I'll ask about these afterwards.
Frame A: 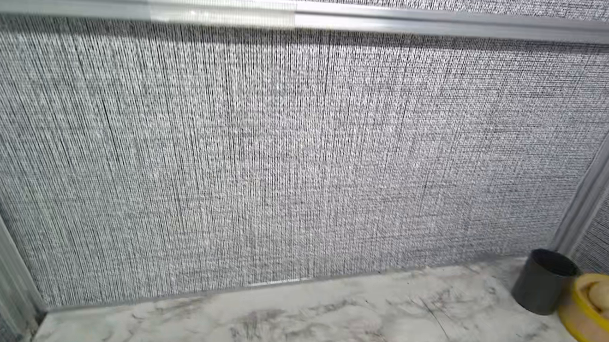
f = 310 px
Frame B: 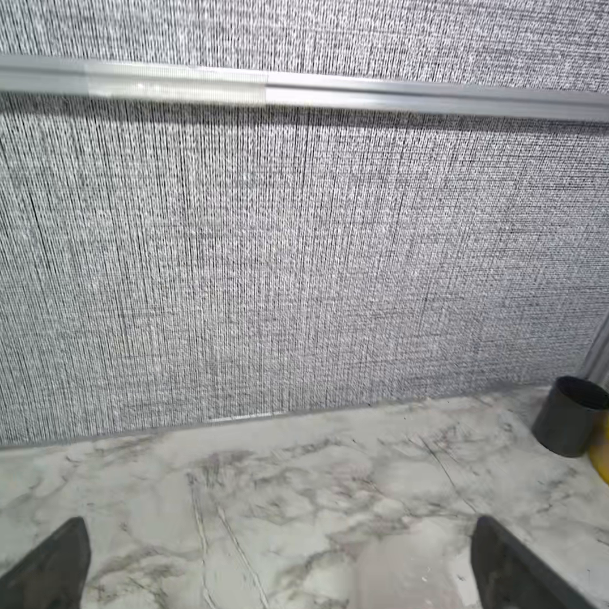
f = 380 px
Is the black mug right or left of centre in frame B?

right

